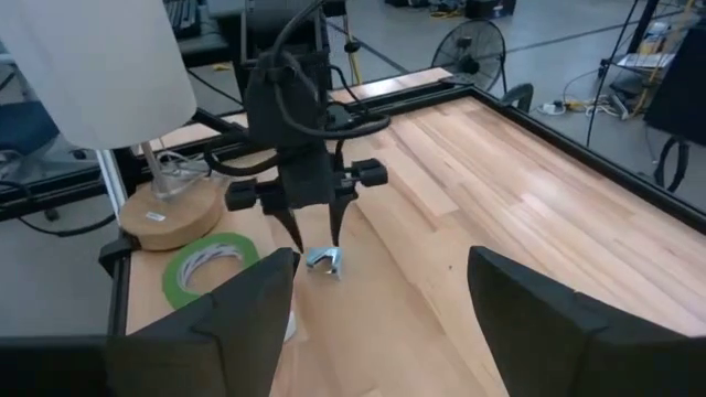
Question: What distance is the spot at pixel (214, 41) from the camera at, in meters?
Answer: I'd say 1.087 m.

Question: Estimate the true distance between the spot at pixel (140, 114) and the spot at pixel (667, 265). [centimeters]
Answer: It comes to 65.5 cm.

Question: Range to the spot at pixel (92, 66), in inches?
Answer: It's 13.8 in away.

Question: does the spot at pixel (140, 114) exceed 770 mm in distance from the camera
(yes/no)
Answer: no

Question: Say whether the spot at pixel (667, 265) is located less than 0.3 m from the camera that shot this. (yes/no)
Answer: no

